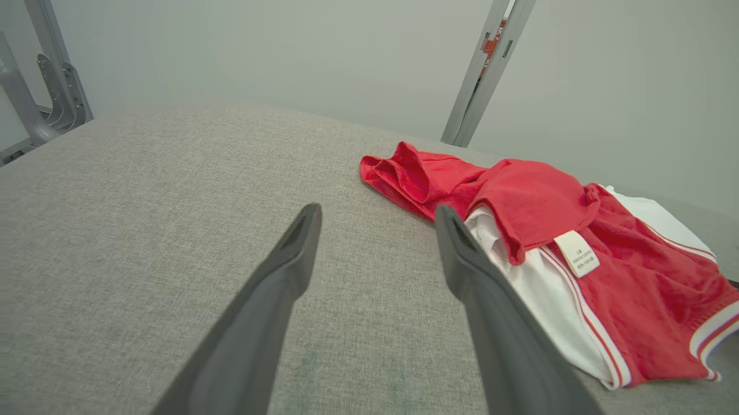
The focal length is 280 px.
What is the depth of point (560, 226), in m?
0.215
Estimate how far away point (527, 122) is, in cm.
67.9
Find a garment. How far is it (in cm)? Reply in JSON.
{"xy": [548, 242], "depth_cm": 20.5}
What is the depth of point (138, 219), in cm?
19.7
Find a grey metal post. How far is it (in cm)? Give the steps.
Pixel: (491, 63)
Edge pixels: (470, 63), (501, 76)
Size in pixels = √((501 − 470)² + (76 − 63)²) = 34 px
Real size ≈ 7.8 cm
Distance from the camera = focal length × real size / size in pixels = 280 × 7.8 / 34 = 64.2 cm
